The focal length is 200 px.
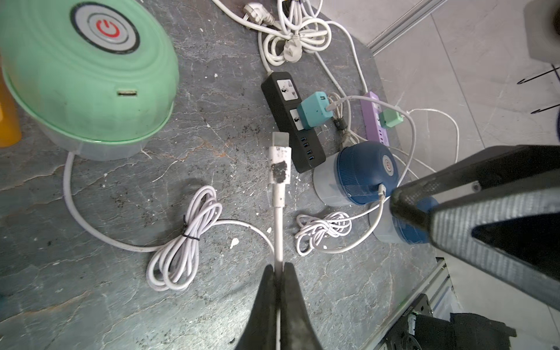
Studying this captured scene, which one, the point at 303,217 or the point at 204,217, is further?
the point at 303,217

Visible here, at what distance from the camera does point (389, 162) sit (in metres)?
0.288

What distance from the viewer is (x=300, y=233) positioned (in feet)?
0.926

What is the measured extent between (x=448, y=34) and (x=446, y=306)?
0.748 metres

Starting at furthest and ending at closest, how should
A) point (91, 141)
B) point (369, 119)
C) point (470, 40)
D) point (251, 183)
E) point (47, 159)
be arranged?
point (470, 40)
point (369, 119)
point (251, 183)
point (47, 159)
point (91, 141)

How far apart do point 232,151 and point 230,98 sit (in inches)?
3.06

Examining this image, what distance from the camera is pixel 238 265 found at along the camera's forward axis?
0.230 m

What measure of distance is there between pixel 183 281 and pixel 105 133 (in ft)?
0.459

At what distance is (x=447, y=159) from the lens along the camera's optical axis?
61.5 cm

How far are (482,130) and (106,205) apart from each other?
835 millimetres

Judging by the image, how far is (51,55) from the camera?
93 millimetres

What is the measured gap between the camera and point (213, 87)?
27.5cm

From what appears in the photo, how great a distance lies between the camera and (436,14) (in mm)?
629

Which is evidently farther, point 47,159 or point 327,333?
point 327,333

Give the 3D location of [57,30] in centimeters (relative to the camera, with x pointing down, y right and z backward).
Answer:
(-6.2, -10.9, -9.5)

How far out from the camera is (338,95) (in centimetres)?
47.1

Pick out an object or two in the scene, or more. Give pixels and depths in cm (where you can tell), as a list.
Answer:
- mint grinder [85, 85]: 10.0 cm
- white cable [279, 193]

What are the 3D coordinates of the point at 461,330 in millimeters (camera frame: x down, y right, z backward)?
(252, 302, -324)
